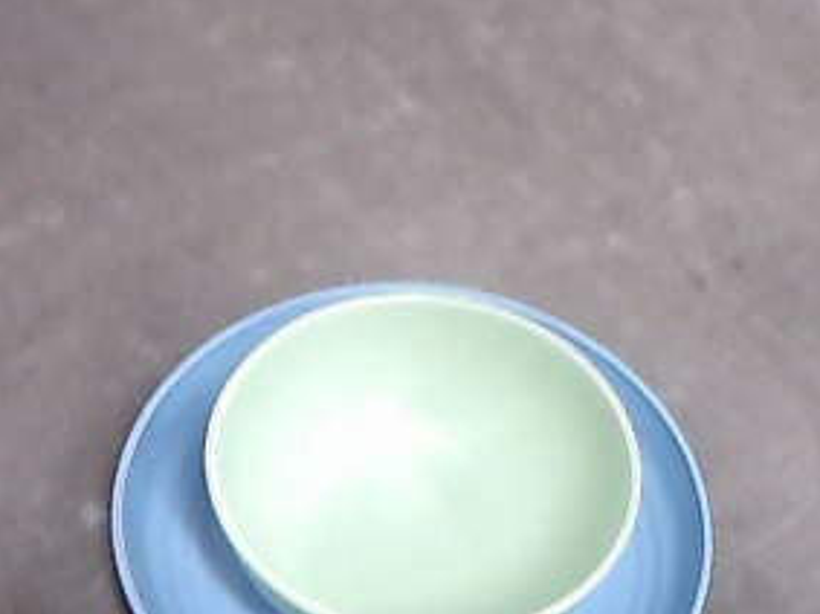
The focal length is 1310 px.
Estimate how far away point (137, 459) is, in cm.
44.6
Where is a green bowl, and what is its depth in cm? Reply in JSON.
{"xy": [418, 461], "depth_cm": 47.9}
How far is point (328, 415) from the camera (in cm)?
47.0
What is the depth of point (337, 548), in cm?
45.1
